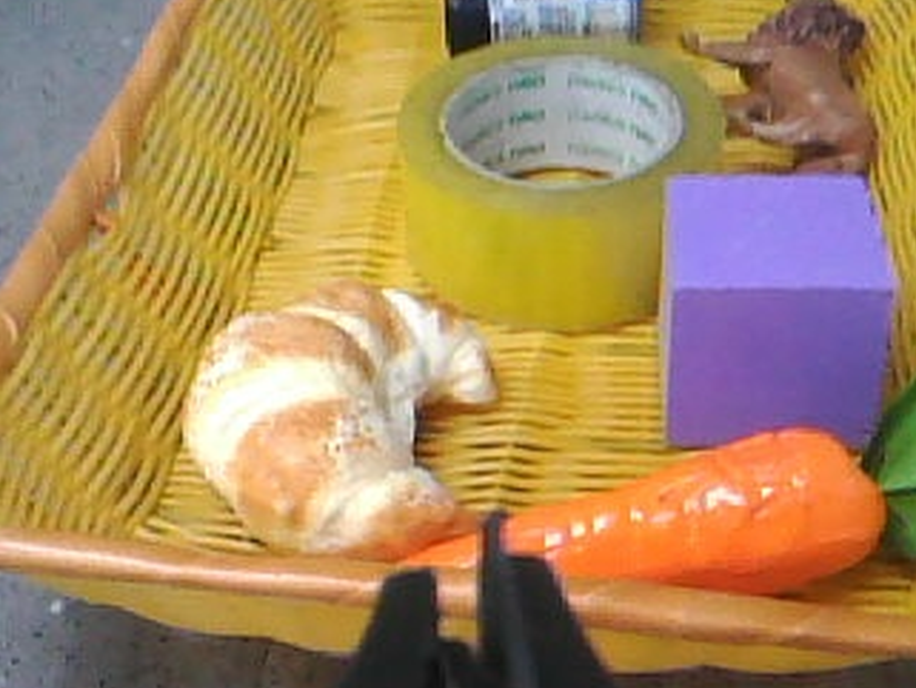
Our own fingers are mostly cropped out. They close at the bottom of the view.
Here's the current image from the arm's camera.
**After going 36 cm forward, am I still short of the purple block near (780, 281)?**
no

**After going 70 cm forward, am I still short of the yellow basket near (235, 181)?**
no

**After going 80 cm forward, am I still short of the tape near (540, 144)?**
no

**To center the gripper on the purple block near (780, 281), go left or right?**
For the purple block near (780, 281), it's right.

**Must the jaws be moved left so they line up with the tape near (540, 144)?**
no

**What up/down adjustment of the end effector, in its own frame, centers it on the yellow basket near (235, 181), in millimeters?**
The TCP, moving up or down in gripper coordinates to center on the yellow basket near (235, 181), needs to go 69 mm down.

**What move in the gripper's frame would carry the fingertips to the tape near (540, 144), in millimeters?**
The TCP reaches the tape near (540, 144) after a tool-frame translation of 29 mm to the right, 61 mm down and 407 mm forward.

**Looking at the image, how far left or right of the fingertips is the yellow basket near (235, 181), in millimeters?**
81 mm to the left to line up with the yellow basket near (235, 181).

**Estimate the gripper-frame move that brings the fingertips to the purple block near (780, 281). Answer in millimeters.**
In the gripper frame, the offset from the fingertips to the purple block near (780, 281) is 86 mm to the right, 60 mm down and 259 mm forward.

